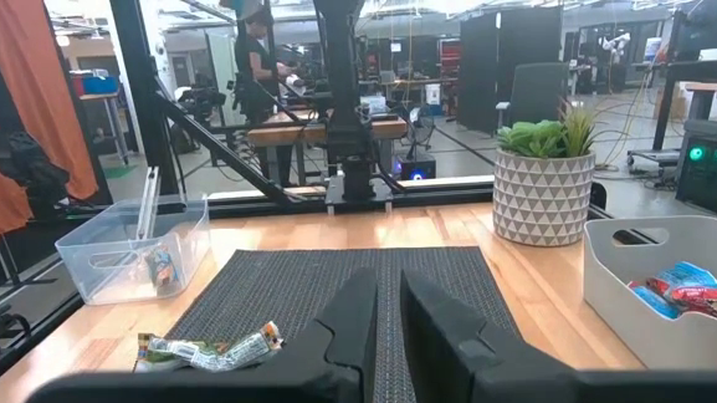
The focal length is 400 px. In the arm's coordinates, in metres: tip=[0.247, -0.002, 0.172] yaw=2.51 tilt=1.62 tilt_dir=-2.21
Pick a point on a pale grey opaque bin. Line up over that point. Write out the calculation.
Pale grey opaque bin: pixel (695, 341)
Going straight down, the gripper lands: below the picture
Offset right in the picture ≈ 0.219 m
Offset up in the picture ≈ 0.141 m
Picture right, in the arm's axes = (cos(yaw), sin(yaw)) = (cos(2.51), sin(2.51)) = (-0.807, 0.590)
Picture up, in the arm's axes = (-sin(yaw), cos(yaw)) = (-0.590, -0.807)
Move = offset right · picture right + offset up · picture up = 0.219 · (-0.807, 0.590) + 0.141 · (-0.590, -0.807) = (-0.260, 0.015) m
Goal = tip + move = (0.247, -0.002) + (-0.260, 0.015) = (-0.013, 0.013) m
Distance to move = √((-0.260)² + 0.015²) = 0.260 m
Lined up to begin with (within 0.02 m)? 0.260 ≥ 0.02, so no
